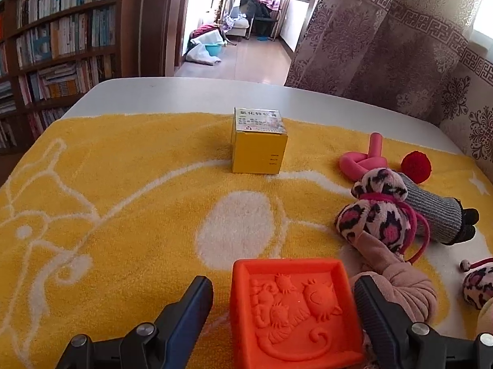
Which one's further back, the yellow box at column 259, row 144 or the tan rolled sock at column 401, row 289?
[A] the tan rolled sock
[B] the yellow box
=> B
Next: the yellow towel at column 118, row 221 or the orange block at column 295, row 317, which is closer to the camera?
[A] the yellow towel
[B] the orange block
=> B
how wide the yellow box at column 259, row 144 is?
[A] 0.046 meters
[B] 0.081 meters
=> A
